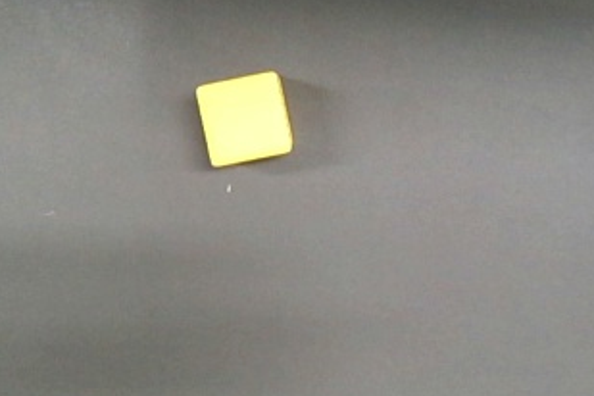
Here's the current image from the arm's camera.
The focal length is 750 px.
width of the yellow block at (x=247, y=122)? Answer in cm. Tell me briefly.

For the yellow block at (x=247, y=122), the width is 5.1 cm.

